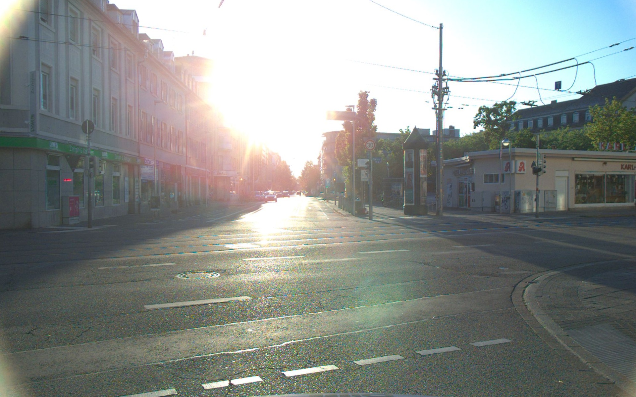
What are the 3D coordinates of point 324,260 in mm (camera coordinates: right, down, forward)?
(32, 1340, 11486)

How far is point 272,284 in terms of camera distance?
864 cm

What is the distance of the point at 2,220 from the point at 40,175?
7.74 ft

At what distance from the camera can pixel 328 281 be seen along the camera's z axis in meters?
8.93

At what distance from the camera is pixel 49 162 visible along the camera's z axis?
24.2 metres

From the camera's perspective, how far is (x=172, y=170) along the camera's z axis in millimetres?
39741

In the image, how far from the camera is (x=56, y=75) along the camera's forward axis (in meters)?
25.1

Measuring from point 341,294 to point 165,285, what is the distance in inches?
111

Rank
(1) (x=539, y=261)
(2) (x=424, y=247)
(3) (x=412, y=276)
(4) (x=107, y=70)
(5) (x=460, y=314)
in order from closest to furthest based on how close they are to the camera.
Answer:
1. (5) (x=460, y=314)
2. (3) (x=412, y=276)
3. (1) (x=539, y=261)
4. (2) (x=424, y=247)
5. (4) (x=107, y=70)

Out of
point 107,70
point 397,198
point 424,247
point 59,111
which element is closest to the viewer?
point 424,247

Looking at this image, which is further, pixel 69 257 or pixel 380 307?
pixel 69 257

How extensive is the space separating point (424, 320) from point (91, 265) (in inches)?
291

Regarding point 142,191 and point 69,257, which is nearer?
point 69,257

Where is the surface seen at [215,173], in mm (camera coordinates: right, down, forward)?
(-15783, -3030, 78611)

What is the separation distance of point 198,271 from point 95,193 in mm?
22062

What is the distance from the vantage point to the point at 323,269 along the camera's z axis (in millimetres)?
10418

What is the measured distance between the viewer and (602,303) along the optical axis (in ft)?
24.0

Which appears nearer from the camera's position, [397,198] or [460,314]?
[460,314]

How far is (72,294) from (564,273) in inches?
330

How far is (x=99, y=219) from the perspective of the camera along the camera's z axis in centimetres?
3003

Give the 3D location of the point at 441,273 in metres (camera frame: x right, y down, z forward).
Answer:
(2.21, 1.39, 10.01)

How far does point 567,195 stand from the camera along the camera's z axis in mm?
37390

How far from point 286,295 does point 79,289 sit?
319 centimetres
